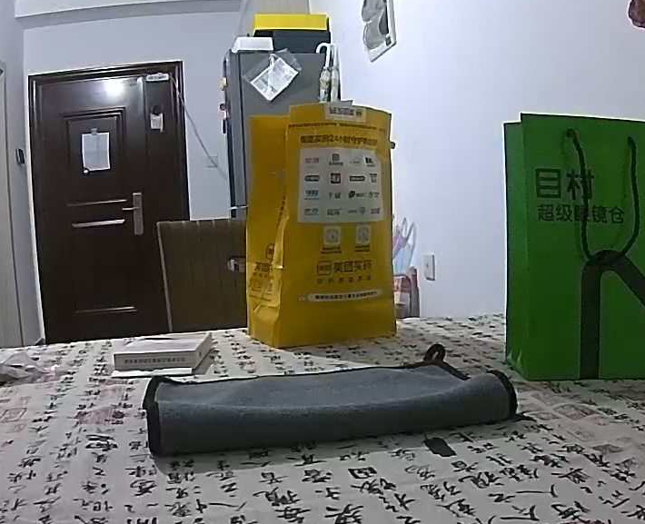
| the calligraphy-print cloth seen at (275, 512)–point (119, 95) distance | 503.3 cm. |
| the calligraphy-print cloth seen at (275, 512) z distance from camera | 37.5 cm. |
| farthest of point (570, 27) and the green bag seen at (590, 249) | Point (570, 27). |
